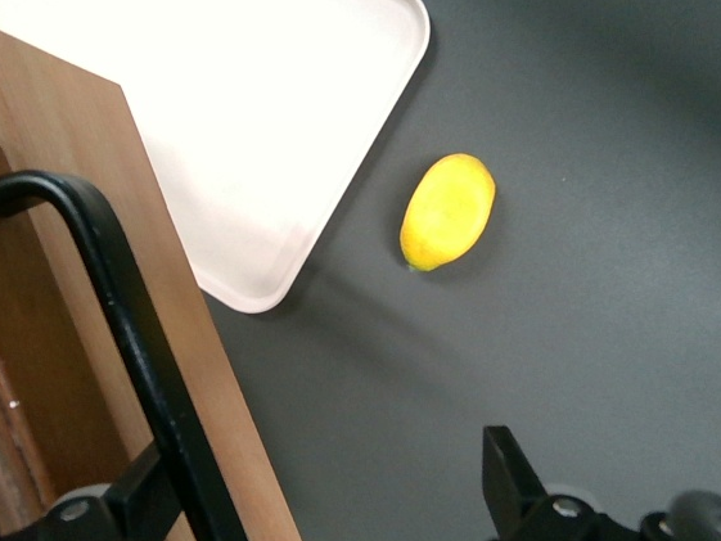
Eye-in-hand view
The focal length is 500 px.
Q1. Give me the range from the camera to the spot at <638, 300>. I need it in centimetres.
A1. 36

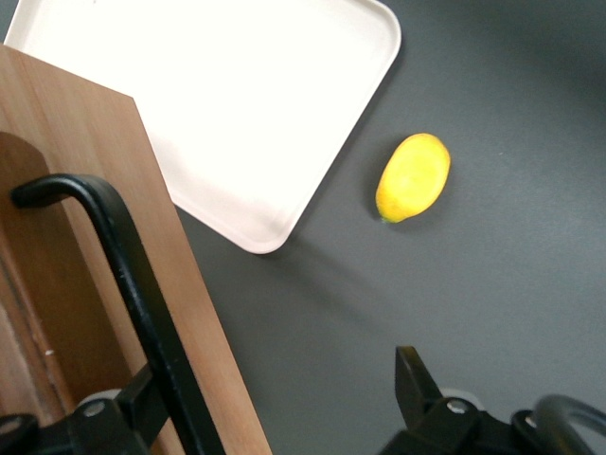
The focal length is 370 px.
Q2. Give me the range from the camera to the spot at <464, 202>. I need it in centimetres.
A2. 35

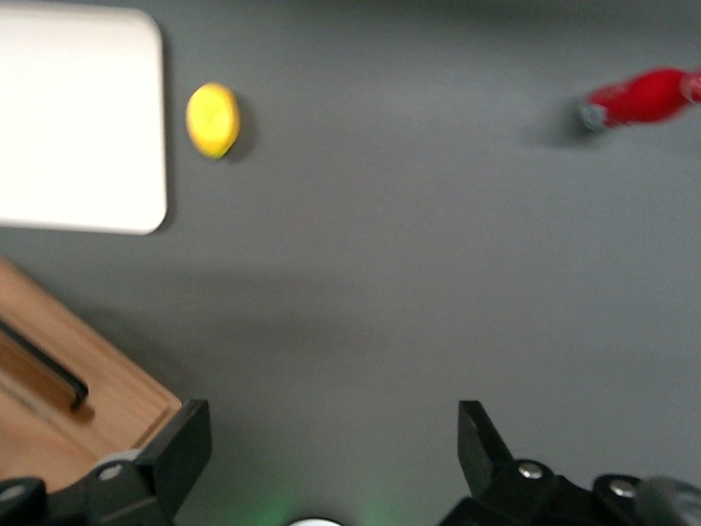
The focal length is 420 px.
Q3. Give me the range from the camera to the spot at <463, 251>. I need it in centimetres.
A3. 57

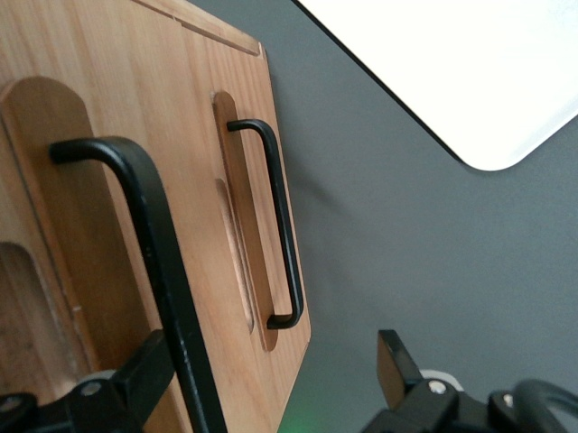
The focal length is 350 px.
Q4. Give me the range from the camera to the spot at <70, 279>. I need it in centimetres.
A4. 12

